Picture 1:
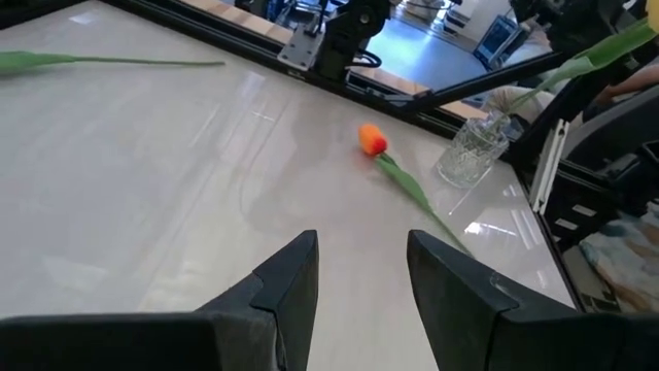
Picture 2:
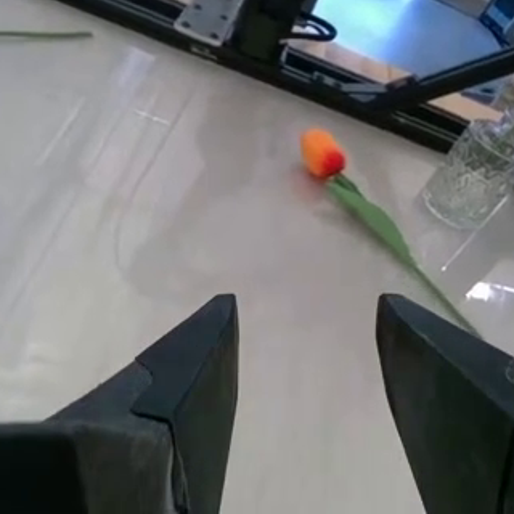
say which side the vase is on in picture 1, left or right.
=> right
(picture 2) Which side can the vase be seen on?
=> right
